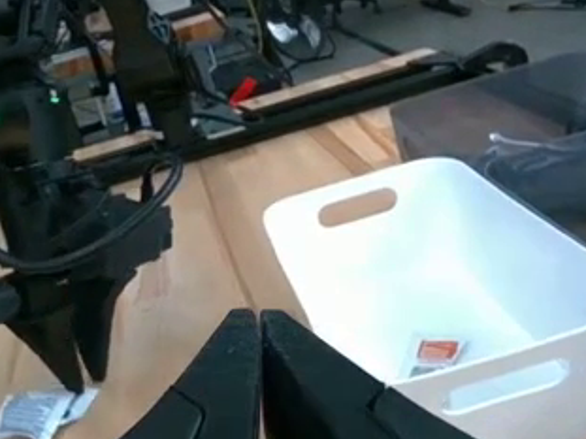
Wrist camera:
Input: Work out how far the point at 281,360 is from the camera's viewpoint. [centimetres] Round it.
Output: Roughly 9 cm.
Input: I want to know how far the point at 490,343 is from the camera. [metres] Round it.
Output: The point at 490,343 sits about 0.38 m away.
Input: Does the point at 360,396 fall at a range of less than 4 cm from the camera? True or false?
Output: false
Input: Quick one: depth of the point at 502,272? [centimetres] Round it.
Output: I'd estimate 40 cm.
